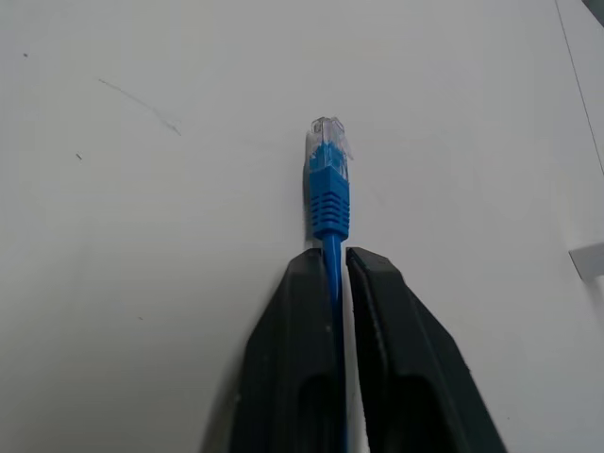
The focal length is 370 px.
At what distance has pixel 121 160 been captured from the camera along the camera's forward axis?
8.5cm

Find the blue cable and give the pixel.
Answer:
[327, 203]

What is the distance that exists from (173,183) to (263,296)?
3.5 centimetres

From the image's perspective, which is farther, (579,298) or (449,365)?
(579,298)

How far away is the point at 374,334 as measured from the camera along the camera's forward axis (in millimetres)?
67

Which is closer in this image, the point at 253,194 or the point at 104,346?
the point at 104,346

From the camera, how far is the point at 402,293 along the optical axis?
0.239 feet

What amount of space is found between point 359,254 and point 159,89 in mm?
66

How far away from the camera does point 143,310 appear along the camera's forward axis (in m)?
0.078

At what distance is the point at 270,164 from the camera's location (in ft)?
0.357

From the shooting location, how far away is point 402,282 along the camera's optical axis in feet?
0.249

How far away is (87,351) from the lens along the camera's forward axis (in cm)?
7.1

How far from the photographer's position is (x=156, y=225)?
0.277 feet

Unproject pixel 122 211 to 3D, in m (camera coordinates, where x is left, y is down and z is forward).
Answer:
(0.038, -0.003, 0.082)

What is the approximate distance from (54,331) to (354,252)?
6.5cm

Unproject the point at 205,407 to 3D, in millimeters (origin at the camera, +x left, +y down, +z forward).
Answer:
(19, 37, 77)

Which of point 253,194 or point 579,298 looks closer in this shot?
point 253,194

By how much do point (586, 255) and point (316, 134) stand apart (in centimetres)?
18.9
